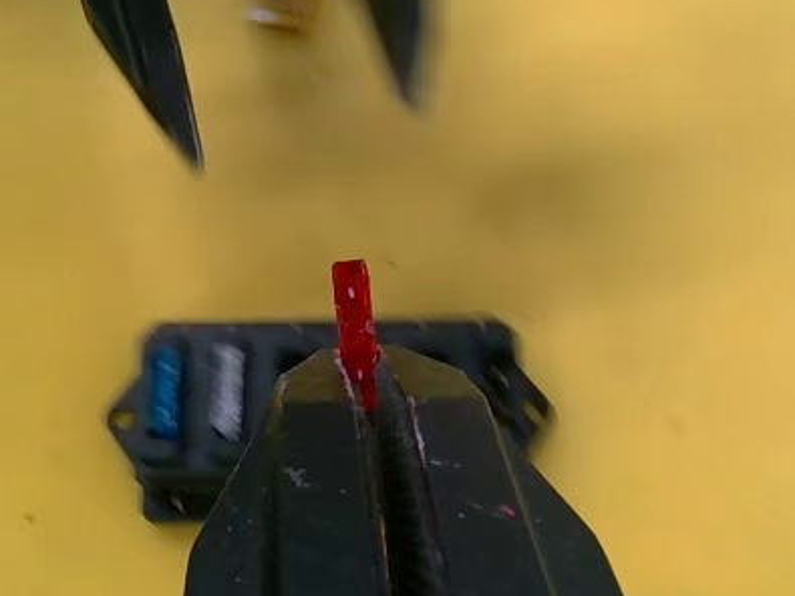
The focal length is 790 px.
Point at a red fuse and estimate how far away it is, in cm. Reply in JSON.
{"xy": [359, 349], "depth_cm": 9.1}
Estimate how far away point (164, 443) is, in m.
0.18
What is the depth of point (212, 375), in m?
0.19
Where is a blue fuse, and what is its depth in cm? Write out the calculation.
Location: (166, 359)
Opposite edges: (165, 345), (165, 437)
Apparent size = 437 - 345 = 92 px
Physical size ≈ 2.2 cm
Depth = focal length * physical size / apparent size = 790 * 2.2 / 92 = 18.9 cm
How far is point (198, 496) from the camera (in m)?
0.19
